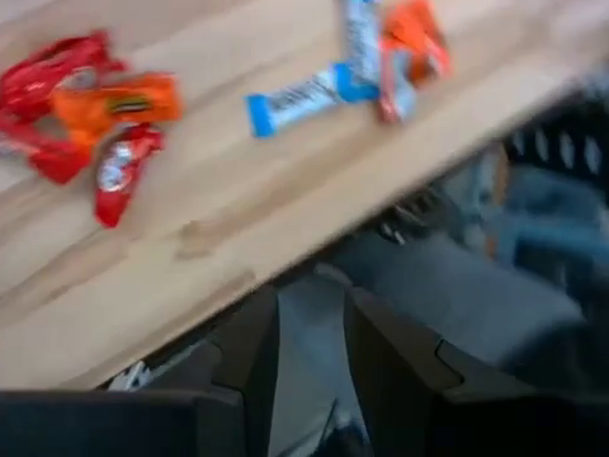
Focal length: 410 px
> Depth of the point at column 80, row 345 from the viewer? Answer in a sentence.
From where the picture was taken, the point at column 80, row 345 is about 32.8 centimetres away.
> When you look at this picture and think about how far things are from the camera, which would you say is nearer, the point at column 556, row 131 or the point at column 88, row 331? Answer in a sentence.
From the camera's viewpoint, the closer of the point at column 556, row 131 and the point at column 88, row 331 is the point at column 88, row 331.
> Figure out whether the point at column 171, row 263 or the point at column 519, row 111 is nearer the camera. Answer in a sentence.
Of the point at column 519, row 111 and the point at column 171, row 263, the lower depth value goes to the point at column 171, row 263.
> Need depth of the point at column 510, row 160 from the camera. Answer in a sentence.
The camera is separated from the point at column 510, row 160 by 84.1 centimetres.
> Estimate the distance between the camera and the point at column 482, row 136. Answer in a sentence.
The range from the camera to the point at column 482, row 136 is 49.5 centimetres.
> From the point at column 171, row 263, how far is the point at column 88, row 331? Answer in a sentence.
The straight-line distance between the point at column 171, row 263 and the point at column 88, row 331 is 8.8 centimetres.
